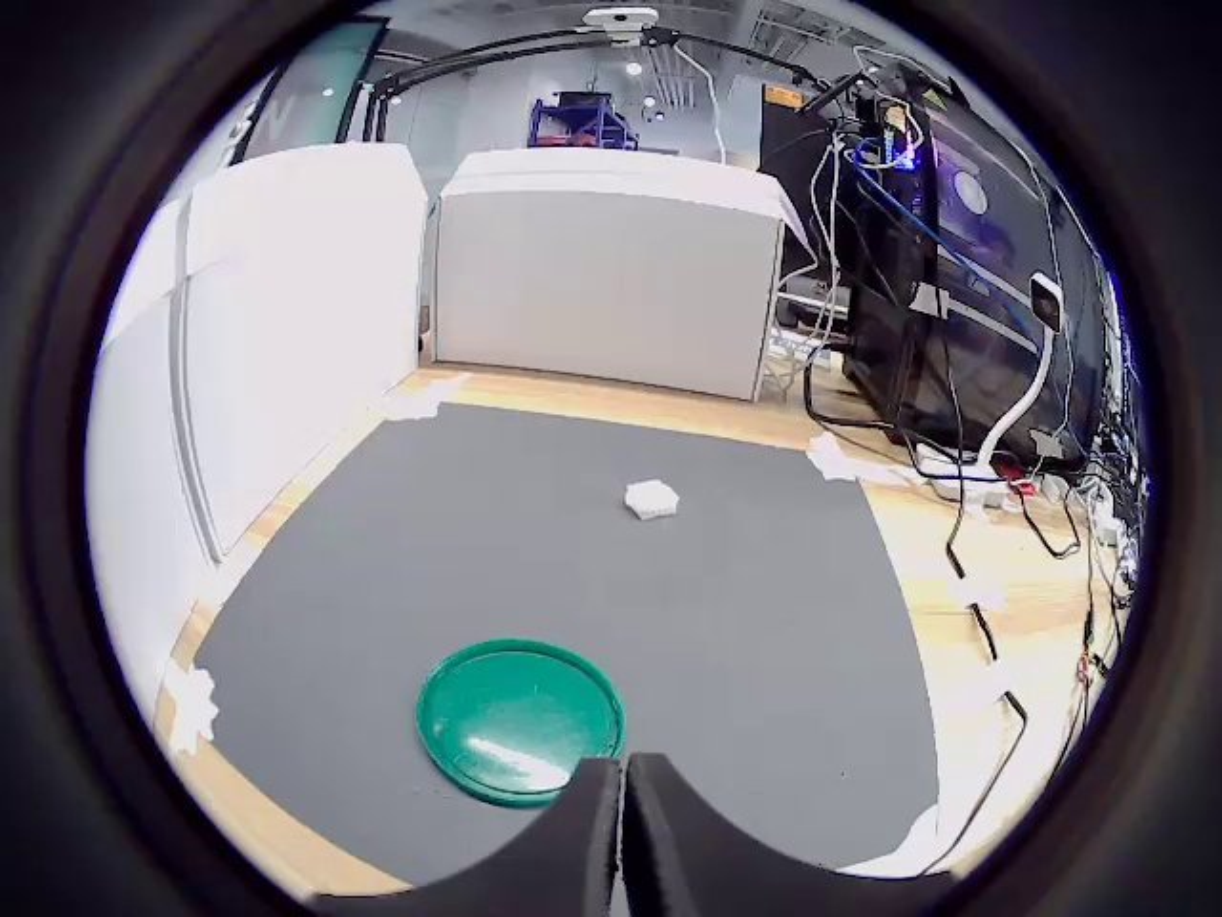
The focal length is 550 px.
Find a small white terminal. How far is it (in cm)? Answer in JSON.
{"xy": [652, 501], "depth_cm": 33.6}
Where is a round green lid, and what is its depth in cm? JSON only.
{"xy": [520, 723], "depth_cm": 19.5}
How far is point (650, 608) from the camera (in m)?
0.27
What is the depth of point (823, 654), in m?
0.24
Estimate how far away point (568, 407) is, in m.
0.47
